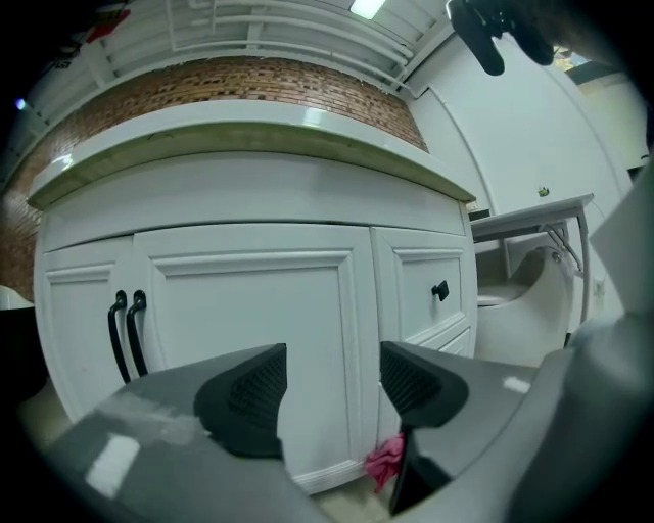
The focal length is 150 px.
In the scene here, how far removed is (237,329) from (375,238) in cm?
19.2

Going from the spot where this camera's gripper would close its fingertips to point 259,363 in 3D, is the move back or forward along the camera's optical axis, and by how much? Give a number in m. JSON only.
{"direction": "back", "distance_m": 0.047}

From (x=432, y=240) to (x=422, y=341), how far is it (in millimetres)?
175

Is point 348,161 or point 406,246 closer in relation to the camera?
point 348,161

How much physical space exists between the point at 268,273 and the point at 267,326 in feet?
0.18

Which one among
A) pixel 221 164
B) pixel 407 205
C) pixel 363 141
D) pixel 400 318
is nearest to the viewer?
pixel 221 164

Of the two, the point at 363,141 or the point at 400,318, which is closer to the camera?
the point at 363,141

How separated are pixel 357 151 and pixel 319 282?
6.85 inches

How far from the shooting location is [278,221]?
0.16 m

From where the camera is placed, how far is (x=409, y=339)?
212 millimetres

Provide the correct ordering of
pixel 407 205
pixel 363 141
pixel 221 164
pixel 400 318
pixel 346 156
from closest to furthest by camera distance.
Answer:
pixel 221 164
pixel 363 141
pixel 346 156
pixel 400 318
pixel 407 205

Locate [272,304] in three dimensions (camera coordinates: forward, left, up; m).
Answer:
(0.150, 0.059, -0.043)

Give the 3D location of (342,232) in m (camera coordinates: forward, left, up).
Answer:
(0.181, -0.015, 0.037)

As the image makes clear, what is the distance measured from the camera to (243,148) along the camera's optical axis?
0.14m

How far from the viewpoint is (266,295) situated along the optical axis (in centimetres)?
14.9

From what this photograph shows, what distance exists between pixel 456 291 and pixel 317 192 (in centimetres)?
33.4

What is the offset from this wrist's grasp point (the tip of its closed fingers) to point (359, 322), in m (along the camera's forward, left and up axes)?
(0.070, -0.028, -0.019)

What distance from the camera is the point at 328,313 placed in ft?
0.56

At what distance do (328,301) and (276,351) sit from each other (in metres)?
0.10

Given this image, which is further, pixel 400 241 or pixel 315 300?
pixel 400 241

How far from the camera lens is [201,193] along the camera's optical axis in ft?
0.42

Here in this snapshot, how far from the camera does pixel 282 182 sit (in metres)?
0.16

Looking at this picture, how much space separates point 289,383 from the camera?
14.7cm

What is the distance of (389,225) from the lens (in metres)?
0.21

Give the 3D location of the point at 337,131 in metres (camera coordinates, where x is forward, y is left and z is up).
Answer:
(0.146, -0.009, 0.153)

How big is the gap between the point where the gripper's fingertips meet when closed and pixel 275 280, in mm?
86

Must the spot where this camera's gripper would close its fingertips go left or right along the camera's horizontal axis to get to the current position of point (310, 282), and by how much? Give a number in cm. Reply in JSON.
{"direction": "left", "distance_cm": 3.0}
